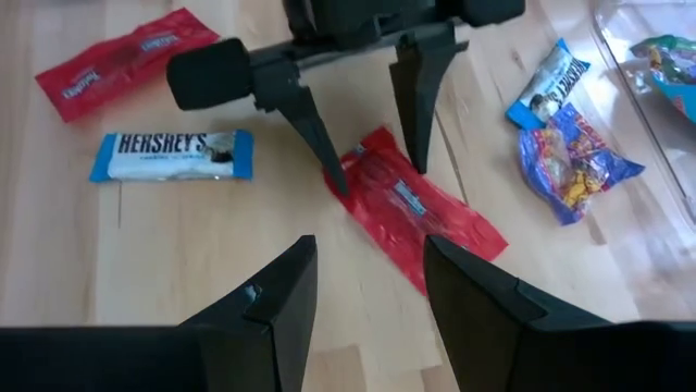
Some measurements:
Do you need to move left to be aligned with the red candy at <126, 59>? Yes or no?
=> yes
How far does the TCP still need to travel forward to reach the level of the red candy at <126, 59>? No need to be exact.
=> The red candy at <126, 59> is 15 centimeters ahead.
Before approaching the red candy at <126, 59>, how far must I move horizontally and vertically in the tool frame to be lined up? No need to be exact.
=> Move 16 centimeters to the left and 6 centimeters up.
